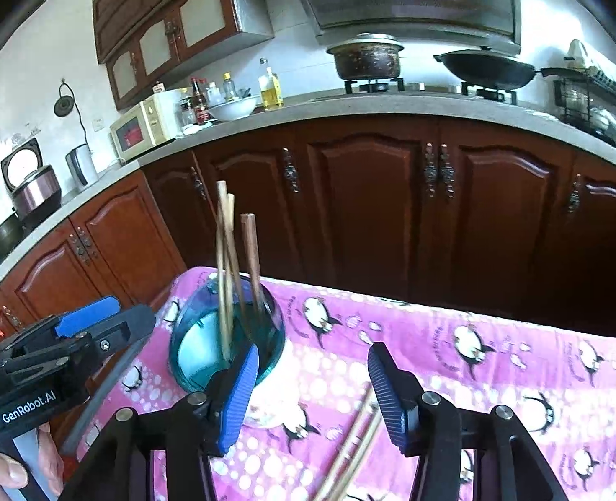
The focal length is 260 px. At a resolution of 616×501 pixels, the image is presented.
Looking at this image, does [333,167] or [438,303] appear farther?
[438,303]

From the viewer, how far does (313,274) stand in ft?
3.161

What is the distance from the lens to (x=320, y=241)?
86.1 centimetres

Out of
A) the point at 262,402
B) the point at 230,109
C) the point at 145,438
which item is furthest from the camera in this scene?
the point at 230,109

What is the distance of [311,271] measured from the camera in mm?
961

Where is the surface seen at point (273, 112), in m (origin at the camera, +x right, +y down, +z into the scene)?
(-0.093, -0.382, 0.635)

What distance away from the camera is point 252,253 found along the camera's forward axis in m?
0.224

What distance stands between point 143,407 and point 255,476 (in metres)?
0.203

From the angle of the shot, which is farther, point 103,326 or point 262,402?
point 262,402

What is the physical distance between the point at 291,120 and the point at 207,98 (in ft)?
2.221

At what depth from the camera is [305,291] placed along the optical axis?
1.126 feet

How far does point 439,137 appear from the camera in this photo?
1.718 ft

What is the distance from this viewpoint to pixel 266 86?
0.942 m

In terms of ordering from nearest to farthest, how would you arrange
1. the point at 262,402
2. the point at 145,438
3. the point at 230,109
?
the point at 145,438 → the point at 262,402 → the point at 230,109

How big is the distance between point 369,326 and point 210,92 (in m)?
1.212

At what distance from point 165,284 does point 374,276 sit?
102.2 cm

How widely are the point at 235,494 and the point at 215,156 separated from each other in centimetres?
89.8

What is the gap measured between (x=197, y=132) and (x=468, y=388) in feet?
3.150

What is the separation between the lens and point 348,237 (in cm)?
81.0

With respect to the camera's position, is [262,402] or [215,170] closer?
[262,402]

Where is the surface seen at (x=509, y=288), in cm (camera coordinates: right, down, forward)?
(64.8, 9.9, 64.1)

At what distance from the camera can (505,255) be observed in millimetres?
596

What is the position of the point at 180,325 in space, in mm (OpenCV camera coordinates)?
(-130, 72, 231)
